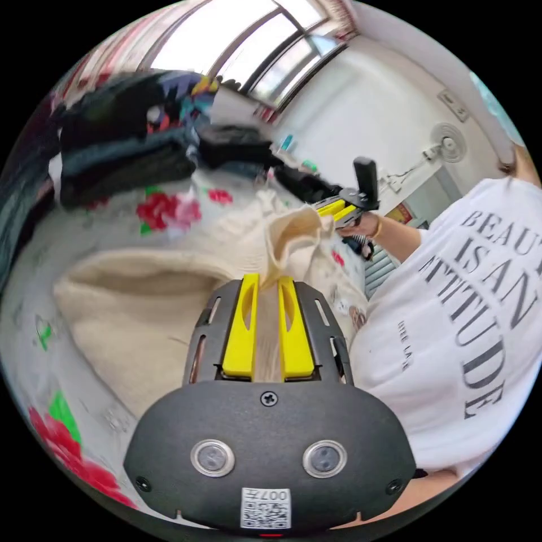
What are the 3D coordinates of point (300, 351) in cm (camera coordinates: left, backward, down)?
(-1.3, -6.9, 3.5)

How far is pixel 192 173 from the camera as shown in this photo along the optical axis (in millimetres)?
369

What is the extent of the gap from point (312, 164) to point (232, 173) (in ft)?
4.81

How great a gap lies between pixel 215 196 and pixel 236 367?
18.07 inches

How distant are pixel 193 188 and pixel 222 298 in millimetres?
423

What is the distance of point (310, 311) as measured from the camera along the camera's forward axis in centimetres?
9.0

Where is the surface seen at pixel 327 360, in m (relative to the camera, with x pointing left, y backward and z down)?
(-0.025, -0.065, 0.039)

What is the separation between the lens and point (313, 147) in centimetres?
144.5

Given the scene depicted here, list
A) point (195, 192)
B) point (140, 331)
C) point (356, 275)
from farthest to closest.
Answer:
point (356, 275) > point (195, 192) > point (140, 331)

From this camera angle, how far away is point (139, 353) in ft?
0.40

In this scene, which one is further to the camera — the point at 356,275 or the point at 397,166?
the point at 397,166

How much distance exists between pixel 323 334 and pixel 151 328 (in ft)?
0.59

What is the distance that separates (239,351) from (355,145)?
6.927ft

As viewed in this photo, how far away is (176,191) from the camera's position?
0.33 meters

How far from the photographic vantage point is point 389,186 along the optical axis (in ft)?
4.44

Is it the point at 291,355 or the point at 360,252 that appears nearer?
the point at 291,355

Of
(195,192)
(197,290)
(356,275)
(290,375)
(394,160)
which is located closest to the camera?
(290,375)

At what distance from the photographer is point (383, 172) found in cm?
130.0

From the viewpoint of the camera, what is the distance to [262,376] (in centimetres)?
20.0

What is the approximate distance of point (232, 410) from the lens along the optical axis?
0.136 feet

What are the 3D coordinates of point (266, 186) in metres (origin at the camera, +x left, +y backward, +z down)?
(0.031, -0.618, -0.385)

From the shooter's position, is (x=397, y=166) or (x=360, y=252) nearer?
(x=360, y=252)

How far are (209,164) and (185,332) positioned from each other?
54.6cm
